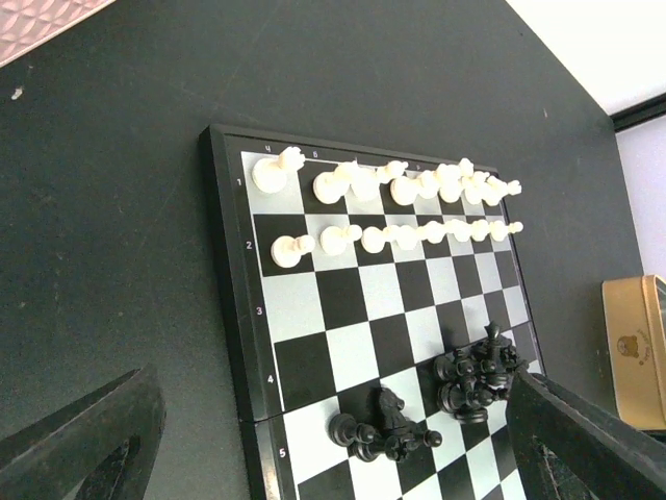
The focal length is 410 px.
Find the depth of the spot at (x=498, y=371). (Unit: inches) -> 10.5 in
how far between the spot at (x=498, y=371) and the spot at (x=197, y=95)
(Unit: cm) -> 24.6 cm
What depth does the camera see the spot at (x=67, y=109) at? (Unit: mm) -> 172 mm
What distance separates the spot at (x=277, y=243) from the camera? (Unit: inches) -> 7.9 in
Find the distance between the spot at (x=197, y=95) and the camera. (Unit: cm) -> 21.4 cm
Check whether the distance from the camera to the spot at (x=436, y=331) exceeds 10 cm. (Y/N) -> Y
